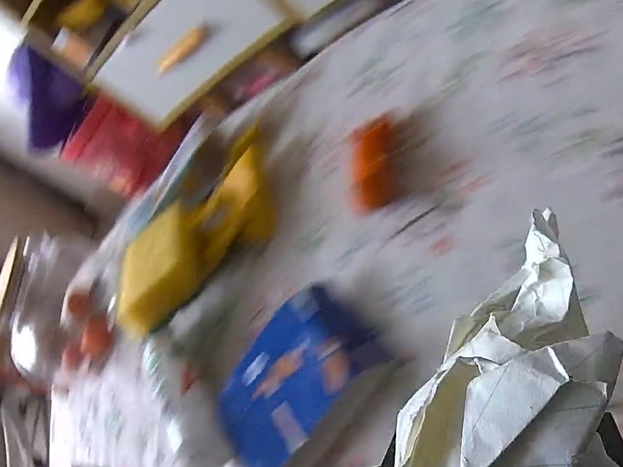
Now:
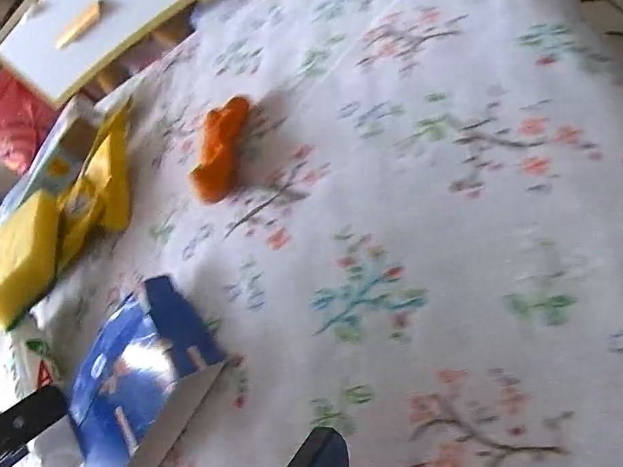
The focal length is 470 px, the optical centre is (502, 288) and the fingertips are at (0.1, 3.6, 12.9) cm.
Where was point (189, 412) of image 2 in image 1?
[354, 408]
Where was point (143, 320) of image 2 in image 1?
[308, 323]
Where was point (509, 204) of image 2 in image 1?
out of view
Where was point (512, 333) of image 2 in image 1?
out of view
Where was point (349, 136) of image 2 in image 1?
[504, 149]
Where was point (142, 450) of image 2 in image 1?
[304, 445]
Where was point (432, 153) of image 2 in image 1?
[587, 164]
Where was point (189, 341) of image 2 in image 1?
[355, 343]
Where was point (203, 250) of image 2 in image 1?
[360, 259]
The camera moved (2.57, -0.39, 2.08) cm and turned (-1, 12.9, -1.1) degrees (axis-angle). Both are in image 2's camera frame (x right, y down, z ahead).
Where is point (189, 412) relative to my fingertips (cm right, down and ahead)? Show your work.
Match in image 1: (354, 408)
Lens distortion: too large to triangulate
Depth by eye ≈ 18.3 cm
Right of the camera ≈ -15.0 cm
Down from the camera ≈ 5.9 cm
From the fingertips = (right, down, depth) − fingertips = (-15.0, 5.9, 18.3) − (0.1, 3.6, 12.9) = (-15.1, 2.3, 5.4) cm
Between the fingers? no
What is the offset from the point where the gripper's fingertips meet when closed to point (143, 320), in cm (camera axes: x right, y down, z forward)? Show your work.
Match in image 1: (308, 323)
Lens distortion: too large to triangulate
Depth by eye ≈ 17.7 cm
Right of the camera ≈ -17.3 cm
Down from the camera ≈ 1.5 cm
From the fingertips = (right, down, depth) − fingertips = (-17.3, 1.5, 17.7) − (0.1, 3.6, 12.9) = (-17.4, -2.1, 4.8) cm
Between the fingers? no
